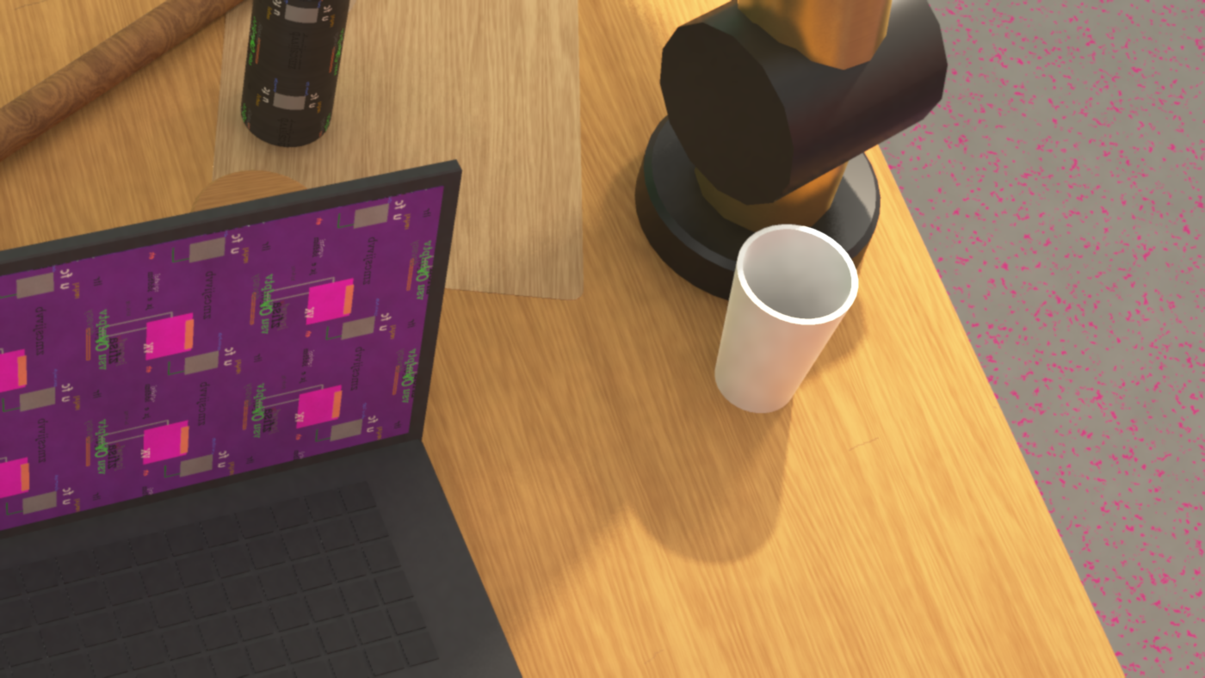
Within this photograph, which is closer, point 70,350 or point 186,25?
point 70,350

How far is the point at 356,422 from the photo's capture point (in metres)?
1.401

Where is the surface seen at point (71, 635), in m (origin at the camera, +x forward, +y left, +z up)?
(1.328, 0.265, -0.148)

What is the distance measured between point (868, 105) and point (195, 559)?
0.434m

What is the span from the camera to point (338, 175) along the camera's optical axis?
1546 mm

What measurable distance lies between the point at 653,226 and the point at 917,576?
10.09 inches

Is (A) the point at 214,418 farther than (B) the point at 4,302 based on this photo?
Yes

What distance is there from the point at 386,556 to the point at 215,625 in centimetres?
9.8

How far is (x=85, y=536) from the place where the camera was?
1.363 meters

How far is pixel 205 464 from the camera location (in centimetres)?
137.5

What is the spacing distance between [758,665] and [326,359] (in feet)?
0.922

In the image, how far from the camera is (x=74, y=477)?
1.339m

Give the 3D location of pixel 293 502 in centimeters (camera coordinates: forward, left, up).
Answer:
(139.7, 16.2, -8.6)

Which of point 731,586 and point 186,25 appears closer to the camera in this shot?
point 731,586

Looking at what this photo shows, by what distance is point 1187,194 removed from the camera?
104.77 inches

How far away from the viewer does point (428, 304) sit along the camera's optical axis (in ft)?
4.432

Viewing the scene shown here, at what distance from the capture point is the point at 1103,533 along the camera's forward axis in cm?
239.9
